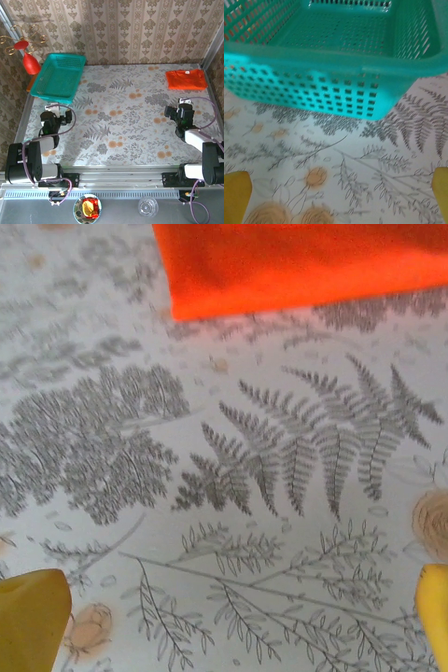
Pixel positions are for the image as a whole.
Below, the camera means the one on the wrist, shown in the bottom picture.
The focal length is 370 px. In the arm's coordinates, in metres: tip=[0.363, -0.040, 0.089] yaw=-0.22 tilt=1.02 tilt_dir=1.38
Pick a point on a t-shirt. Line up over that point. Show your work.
T-shirt: pixel (330, 262)
Where the gripper would land: (251, 626)
Error right in the picture ~ 0.060 m
Error up in the picture ~ 0.210 m
Picture right, in the arm's axes = (cos(yaw), sin(yaw)) = (cos(-0.22), sin(-0.22)) = (0.976, -0.218)
Picture up, in the arm's axes = (-sin(yaw), cos(yaw)) = (0.218, 0.976)
Move = error right * picture right + error up * picture up = 0.060 * (0.976, -0.218) + 0.210 * (0.218, 0.976) = (0.104, 0.192) m
Target = tip + move = (0.363, -0.040) + (0.104, 0.192) = (0.467, 0.152) m
Distance to move = sqrt(0.104**2 + 0.192**2) = 0.218 m
Already lined up (within 0.02 m)? 0.218 >= 0.02, so no
